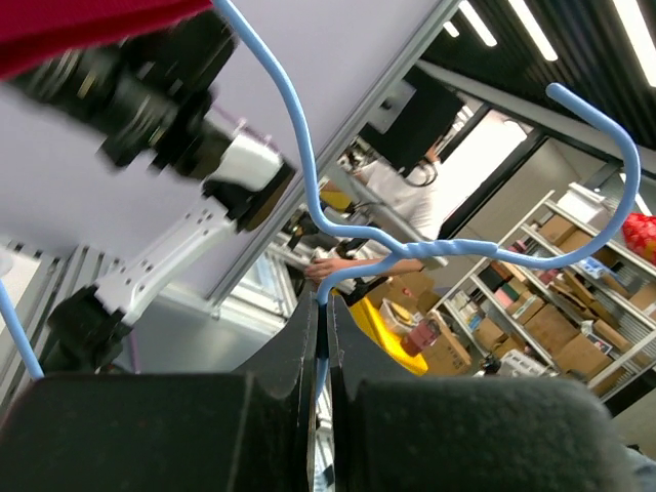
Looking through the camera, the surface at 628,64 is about 319 cm away.
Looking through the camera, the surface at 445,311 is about 429 cm away.
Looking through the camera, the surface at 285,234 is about 152 cm away.
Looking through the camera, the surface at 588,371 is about 306 cm away.
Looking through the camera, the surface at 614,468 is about 3 cm away.
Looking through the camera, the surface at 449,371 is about 332 cm away.
